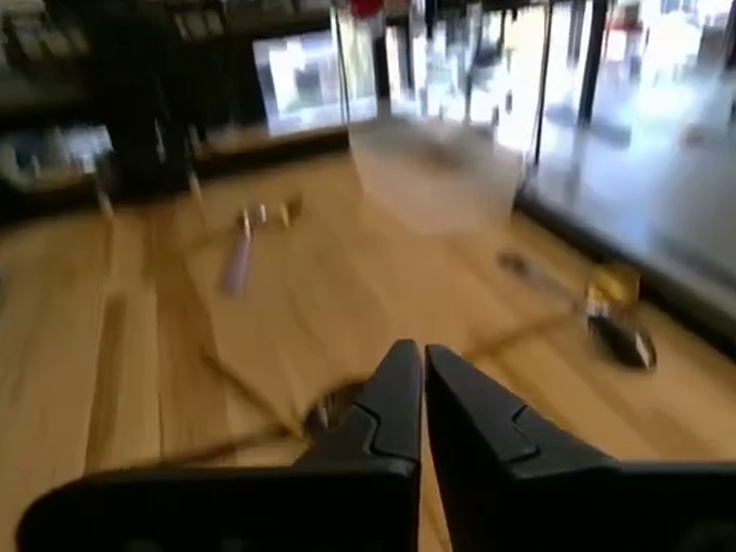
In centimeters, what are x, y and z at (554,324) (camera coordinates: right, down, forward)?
(14.1, 3.6, 37.1)

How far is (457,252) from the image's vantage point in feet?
1.540

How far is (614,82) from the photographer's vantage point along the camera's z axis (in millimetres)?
3563

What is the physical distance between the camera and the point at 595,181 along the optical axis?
2.459 meters

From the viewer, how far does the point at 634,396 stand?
30.8cm

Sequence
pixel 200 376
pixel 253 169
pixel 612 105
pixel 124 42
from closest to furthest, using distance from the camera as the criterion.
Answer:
1. pixel 200 376
2. pixel 124 42
3. pixel 253 169
4. pixel 612 105

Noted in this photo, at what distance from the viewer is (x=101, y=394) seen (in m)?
0.357

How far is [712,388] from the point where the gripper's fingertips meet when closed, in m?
0.288

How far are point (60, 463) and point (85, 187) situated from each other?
0.430 metres

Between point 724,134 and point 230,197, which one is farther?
point 724,134

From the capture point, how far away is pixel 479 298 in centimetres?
40.8

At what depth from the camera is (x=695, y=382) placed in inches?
12.26

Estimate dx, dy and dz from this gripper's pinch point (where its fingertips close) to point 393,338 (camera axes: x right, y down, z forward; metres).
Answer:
(0.005, 0.028, 0.268)

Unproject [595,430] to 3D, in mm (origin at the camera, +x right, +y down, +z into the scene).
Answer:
(136, 92, 290)

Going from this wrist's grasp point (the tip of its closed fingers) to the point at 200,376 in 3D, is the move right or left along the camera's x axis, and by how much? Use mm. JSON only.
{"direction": "left", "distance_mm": 135}

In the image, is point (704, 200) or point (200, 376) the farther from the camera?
point (704, 200)

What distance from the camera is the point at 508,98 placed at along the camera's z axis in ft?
11.441

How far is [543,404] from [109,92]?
0.557 m

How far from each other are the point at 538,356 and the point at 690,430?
0.099 m

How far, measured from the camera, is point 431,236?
495 mm

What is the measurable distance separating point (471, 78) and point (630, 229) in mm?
1785

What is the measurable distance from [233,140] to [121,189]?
0.183 m

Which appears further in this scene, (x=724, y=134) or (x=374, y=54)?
(x=724, y=134)

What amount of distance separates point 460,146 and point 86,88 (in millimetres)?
424

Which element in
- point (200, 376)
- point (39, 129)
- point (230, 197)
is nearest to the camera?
point (200, 376)

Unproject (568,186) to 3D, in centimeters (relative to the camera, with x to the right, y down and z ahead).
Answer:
(99.7, -44.7, 244.4)

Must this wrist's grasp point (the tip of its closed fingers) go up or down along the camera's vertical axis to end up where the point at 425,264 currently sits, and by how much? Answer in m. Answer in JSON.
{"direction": "up", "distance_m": 0.029}
